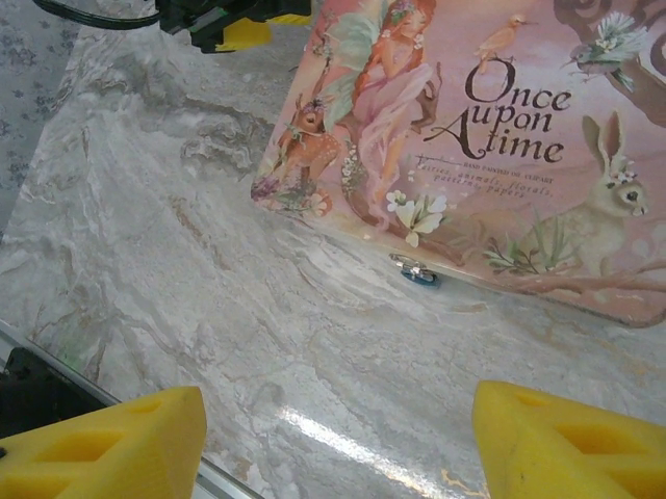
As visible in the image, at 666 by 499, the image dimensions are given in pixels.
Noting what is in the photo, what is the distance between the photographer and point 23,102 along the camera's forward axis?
0.629 meters

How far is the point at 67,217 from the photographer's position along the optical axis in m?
0.521

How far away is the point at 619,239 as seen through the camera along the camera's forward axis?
18.6 centimetres

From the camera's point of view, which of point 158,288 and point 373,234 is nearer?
point 373,234

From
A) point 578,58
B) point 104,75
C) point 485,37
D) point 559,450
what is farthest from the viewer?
point 104,75

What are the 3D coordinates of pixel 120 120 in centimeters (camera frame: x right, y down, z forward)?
(-27.3, -16.6, 51.3)

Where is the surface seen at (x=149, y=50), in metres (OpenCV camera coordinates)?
(-0.237, -0.256, 0.515)

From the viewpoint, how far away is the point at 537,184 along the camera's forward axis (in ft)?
0.678

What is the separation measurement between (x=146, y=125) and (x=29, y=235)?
9.41 inches

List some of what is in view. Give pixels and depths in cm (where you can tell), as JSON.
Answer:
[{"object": "pink box", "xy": [500, 146], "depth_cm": 21.9}, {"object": "padlock", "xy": [416, 273]}, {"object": "marble table", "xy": [198, 271], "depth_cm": 40.6}]

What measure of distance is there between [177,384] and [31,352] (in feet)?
0.799

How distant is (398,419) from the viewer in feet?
0.970

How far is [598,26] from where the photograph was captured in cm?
20.8

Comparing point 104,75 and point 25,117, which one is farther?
point 25,117

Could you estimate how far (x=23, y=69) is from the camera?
2.031 ft

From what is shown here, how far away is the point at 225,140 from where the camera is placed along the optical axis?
42.5cm

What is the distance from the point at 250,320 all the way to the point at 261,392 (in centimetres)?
6.3

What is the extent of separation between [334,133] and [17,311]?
51.8cm
